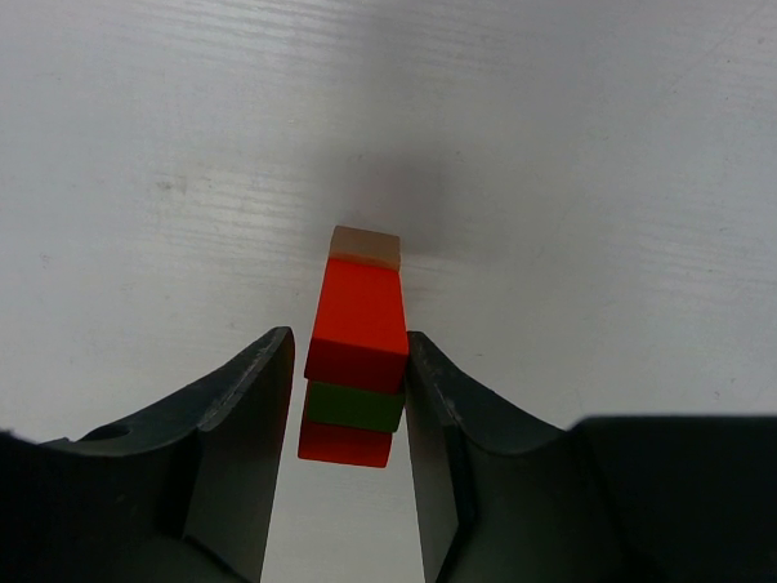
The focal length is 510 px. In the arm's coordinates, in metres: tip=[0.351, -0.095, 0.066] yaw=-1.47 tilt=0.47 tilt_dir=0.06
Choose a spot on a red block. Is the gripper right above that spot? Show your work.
Red block: at (358, 351)
Spot straight below the gripper: (347, 340)
Gap right in the picture ≈ 0.003 m
Gap up in the picture ≈ 0.011 m (measured parallel to the ground, though from here the point appears below the landing spot)
Picture right, in the arm's axes = (cos(yaw), sin(yaw)) = (cos(-1.47), sin(-1.47)) = (0.101, -0.995)
Picture up, in the arm's axes = (-sin(yaw), cos(yaw)) = (0.995, 0.101)
Move = gap right · picture right + gap up · picture up = 0.003 · (0.101, -0.995) + 0.011 · (0.995, 0.101) = (0.011, -0.002) m
Target = tip + move = (0.351, -0.095) + (0.011, -0.002) = (0.362, -0.097) m
Distance to move = √(0.011² + (-0.002)²) = 0.011 m
Lined up (within 0.02 m)? 0.011 < 0.02, so yes
